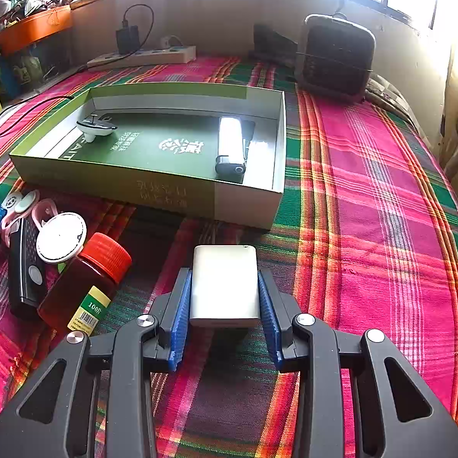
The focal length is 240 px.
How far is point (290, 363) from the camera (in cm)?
6.4
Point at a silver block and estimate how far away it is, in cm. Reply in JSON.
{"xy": [226, 285], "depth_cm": 10.9}
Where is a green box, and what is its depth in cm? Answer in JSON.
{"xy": [185, 193], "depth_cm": 14.0}
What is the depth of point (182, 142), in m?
0.21
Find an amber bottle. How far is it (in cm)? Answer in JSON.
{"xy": [85, 285], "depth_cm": 9.5}
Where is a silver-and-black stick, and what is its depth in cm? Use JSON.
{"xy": [231, 150], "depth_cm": 18.2}
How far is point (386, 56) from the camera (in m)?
0.34
